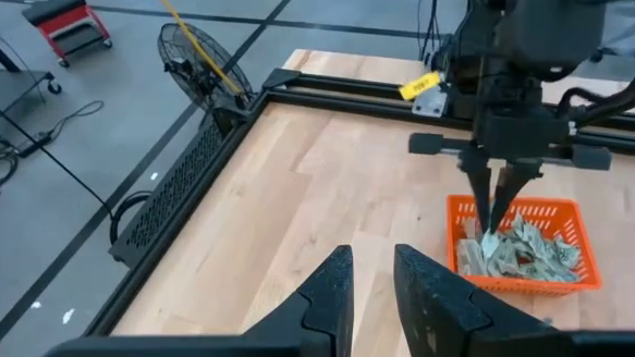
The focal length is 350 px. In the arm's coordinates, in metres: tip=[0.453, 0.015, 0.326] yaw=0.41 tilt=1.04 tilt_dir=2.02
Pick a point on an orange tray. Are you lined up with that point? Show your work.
Orange tray: at (551, 213)
Spot straight below the gripper: below the image
Error right in the image ~ 0.235 m
Error up in the image ~ 0.202 m
Image right, in the arm's axes = (cos(yaw), sin(yaw)) = (cos(0.41), sin(0.41)) = (0.917, 0.399)
Image up, in the arm's axes = (-sin(yaw), cos(yaw)) = (-0.399, 0.917)
Move = error right * image right + error up * image up = 0.235 * (0.917, 0.399) + 0.202 * (-0.399, 0.917) = (0.135, 0.279) m
New position = tip + move = (0.453, 0.015) + (0.135, 0.279) = (0.588, 0.294) m
Length of the move = sqrt(0.135**2 + 0.279**2) = 0.310 m
Lined up (within 0.02 m)? 0.310 >= 0.02, so no
